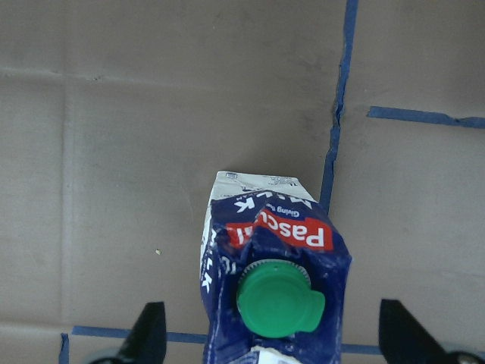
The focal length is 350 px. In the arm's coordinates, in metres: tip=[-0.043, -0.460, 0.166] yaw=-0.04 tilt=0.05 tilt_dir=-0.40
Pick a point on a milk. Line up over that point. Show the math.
Milk: at (269, 273)
Spot straight below the gripper: (270, 309)
Gap right in the picture ~ -0.002 m
Gap up in the picture ~ 0.023 m
Picture right, in the arm's axes = (cos(yaw), sin(yaw)) = (cos(-0.04), sin(-0.04)) = (0.999, -0.040)
Picture up, in the arm's axes = (-sin(yaw), cos(yaw)) = (0.040, 0.999)
Move = gap right * picture right + gap up * picture up = -0.002 * (0.999, -0.040) + 0.023 * (0.040, 0.999) = (-0.001, 0.023) m
New position = tip + move = (-0.043, -0.460) + (-0.001, 0.023) = (-0.044, -0.437) m
Distance to move = sqrt((-0.001)**2 + 0.023**2) = 0.023 m
Lined up to begin with (within 0.02 m)? 0.023 >= 0.02, so no
